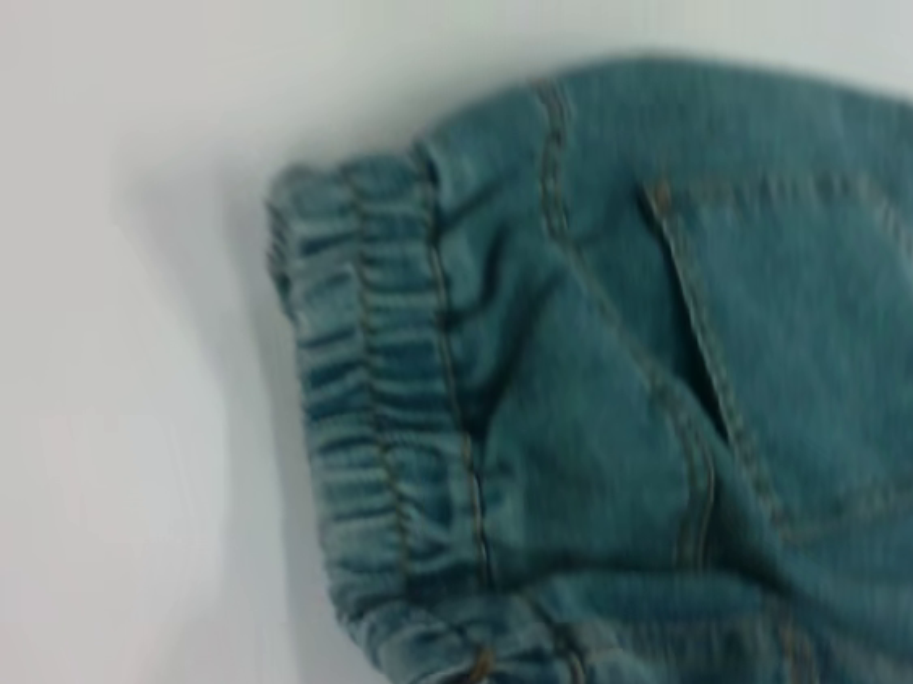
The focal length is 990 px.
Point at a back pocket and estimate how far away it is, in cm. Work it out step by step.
Location: (834, 336)
Edge pixels: (780, 176), (891, 508)
Span in pixels = √((891 - 780)² + (508 - 176)²) = 350 px
Actual span ≈ 12.0 cm
Depth = focal length × actual span / span in pixels = 990 × 12.0 / 350 = 33.9 cm
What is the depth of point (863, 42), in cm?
40.1
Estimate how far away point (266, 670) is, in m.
0.223
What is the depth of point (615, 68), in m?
0.317
